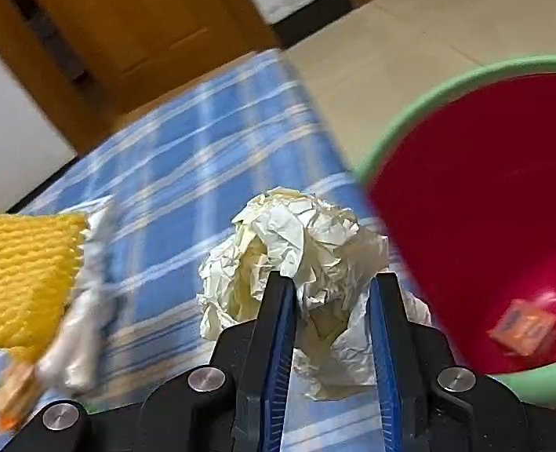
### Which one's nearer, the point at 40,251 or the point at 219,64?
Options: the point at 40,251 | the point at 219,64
the point at 40,251

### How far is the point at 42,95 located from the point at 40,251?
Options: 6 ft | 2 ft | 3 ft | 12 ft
6 ft

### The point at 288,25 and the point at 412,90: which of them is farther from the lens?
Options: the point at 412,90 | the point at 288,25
the point at 288,25

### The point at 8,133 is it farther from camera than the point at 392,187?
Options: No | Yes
Yes

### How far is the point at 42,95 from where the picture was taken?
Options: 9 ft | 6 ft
6 ft

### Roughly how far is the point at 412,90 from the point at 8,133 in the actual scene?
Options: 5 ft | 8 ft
5 ft

